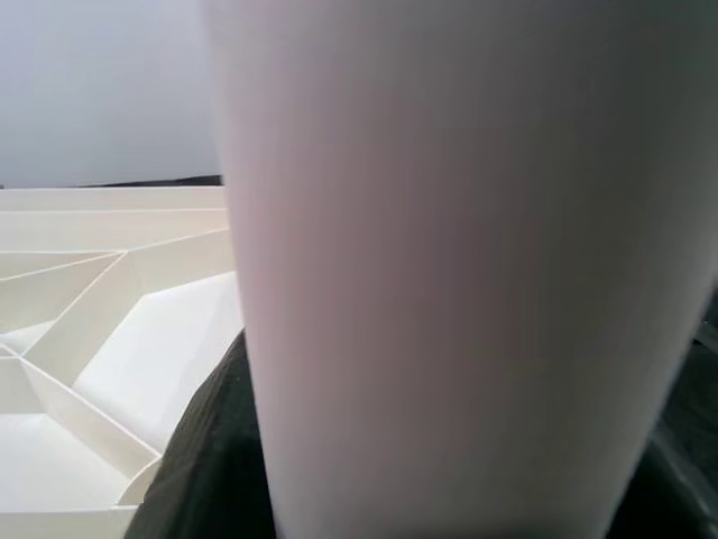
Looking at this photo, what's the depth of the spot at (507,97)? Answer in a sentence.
Along the camera's viewing axis, the spot at (507,97) is 38 mm out.

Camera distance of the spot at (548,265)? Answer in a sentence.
The distance between the lens and the spot at (548,265) is 43 mm.

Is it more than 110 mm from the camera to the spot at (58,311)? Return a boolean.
true

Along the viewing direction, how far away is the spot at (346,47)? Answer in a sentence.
The camera depth at the spot at (346,47) is 40 mm.

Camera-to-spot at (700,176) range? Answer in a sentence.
Along the camera's viewing axis, the spot at (700,176) is 41 mm out.

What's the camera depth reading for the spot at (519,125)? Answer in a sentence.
The estimated depth of the spot at (519,125) from the camera is 39 mm.

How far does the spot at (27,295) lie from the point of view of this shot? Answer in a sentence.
From the viewpoint of this photo, the spot at (27,295) is 229 mm away.

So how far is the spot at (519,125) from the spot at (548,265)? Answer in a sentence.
The real-world distance between the spot at (519,125) and the spot at (548,265) is approximately 13 mm.

